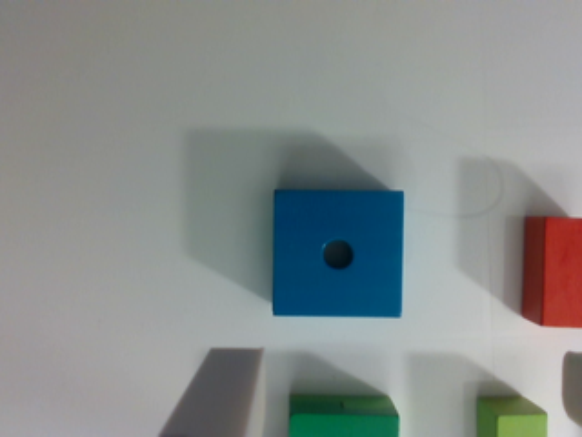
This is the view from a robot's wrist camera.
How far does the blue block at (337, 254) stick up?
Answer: I'd say 3.0 centimetres.
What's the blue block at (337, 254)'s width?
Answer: About 6.8 centimetres across.
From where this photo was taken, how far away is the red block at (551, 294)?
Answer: It's about 30.1 centimetres away.
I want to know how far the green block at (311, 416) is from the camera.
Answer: Looks like 30.3 centimetres.
